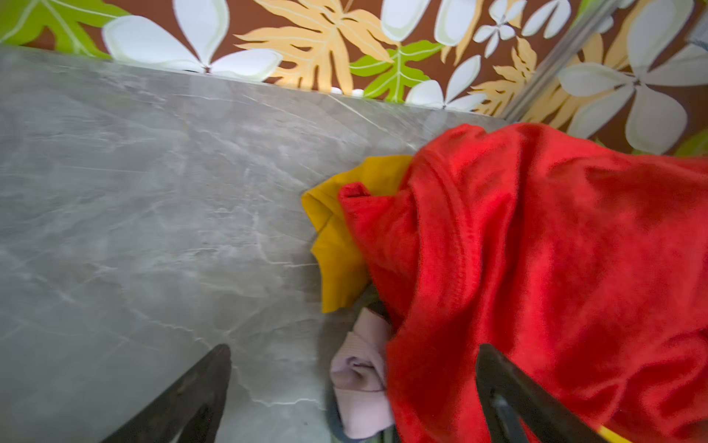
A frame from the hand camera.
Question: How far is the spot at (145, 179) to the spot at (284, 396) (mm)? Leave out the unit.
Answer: 233

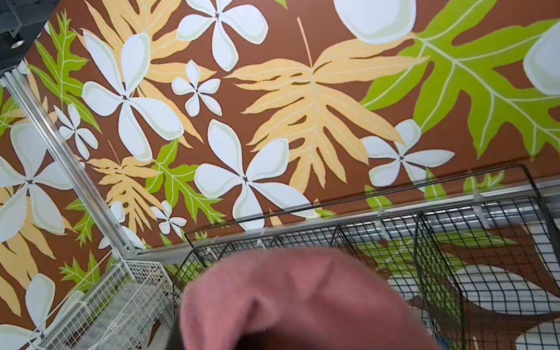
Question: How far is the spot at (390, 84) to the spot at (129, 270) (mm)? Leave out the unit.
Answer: 746

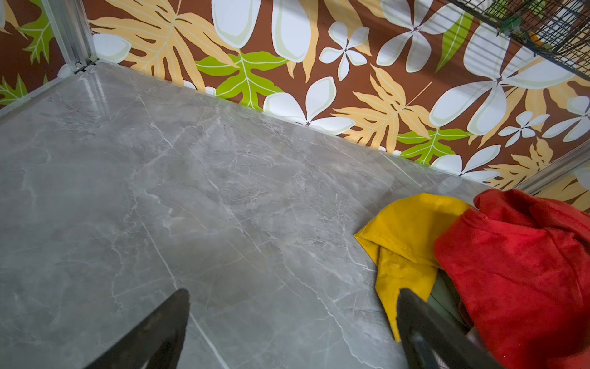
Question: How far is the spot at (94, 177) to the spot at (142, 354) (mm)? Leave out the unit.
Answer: 279

